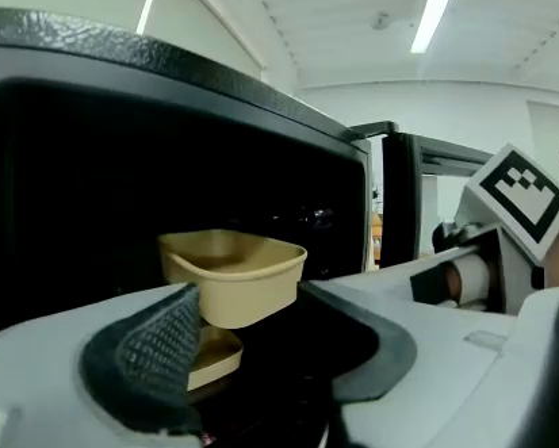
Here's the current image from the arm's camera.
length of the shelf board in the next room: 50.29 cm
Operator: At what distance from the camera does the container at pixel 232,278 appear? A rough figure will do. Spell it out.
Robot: sixteen centimetres
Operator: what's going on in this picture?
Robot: a gripper is reaching toward a tan container at the opening of a dark, box-like appliance or cabinet with its door open.
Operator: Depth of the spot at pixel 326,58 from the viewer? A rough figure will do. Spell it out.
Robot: two hundred forty-one centimetres
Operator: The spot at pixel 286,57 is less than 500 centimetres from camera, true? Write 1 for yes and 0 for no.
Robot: 1
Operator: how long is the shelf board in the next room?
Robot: the shelf board in the next room is 50.29 cm long.
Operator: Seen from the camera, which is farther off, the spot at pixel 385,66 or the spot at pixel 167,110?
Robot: the spot at pixel 385,66
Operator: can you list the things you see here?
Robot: there are two tan containers, a dark appliance or cabinet with an open door, gripper fingers, a black and white marker and a ceiling light.
